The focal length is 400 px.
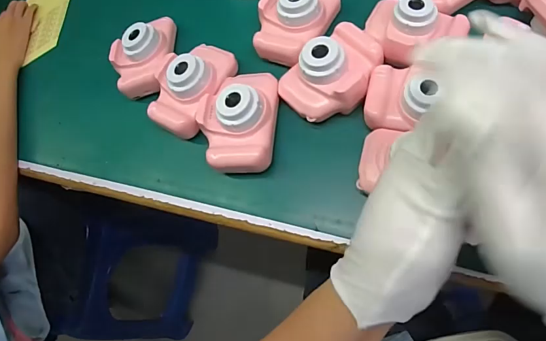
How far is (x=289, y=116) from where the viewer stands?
1.077 feet

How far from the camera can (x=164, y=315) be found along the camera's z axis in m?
0.952

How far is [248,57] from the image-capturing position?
1.157 ft

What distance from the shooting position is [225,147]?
311 millimetres

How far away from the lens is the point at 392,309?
0.191 m

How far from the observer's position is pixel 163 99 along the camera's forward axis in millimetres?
344

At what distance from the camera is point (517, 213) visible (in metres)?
0.128

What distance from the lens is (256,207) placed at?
32.1cm

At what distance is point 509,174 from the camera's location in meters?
0.127
